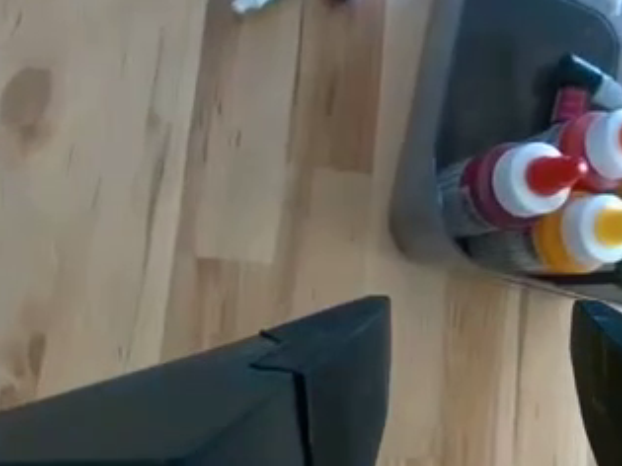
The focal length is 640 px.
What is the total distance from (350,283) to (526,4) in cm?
19.0

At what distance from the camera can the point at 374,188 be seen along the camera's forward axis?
31.9 cm

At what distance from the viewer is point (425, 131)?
286 mm

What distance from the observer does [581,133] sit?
0.226 meters

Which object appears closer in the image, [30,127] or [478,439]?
[30,127]

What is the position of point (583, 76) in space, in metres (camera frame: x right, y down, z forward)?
(0.150, -0.087, 0.332)

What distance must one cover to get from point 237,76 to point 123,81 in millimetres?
50

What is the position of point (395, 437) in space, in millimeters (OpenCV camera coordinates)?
(42, 99, 309)

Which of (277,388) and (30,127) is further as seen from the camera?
(30,127)

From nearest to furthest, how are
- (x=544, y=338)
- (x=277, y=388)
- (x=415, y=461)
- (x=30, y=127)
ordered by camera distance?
(x=277, y=388) → (x=30, y=127) → (x=415, y=461) → (x=544, y=338)

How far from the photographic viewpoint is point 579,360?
9.5cm

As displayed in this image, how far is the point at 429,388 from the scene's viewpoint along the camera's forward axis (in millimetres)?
315

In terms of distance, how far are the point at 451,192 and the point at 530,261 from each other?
48 mm

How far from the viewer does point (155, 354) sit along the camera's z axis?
290mm

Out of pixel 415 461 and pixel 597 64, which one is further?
pixel 597 64

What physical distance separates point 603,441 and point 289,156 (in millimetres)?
240

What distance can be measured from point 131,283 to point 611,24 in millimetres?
303

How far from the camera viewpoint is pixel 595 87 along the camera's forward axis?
0.333 metres

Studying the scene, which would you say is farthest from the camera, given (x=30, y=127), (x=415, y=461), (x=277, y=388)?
(x=415, y=461)

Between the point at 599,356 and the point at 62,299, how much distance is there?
0.800ft

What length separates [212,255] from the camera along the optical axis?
29.9 cm

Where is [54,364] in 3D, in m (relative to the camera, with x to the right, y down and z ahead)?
(-0.101, 0.053, 0.282)

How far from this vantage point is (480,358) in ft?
1.058
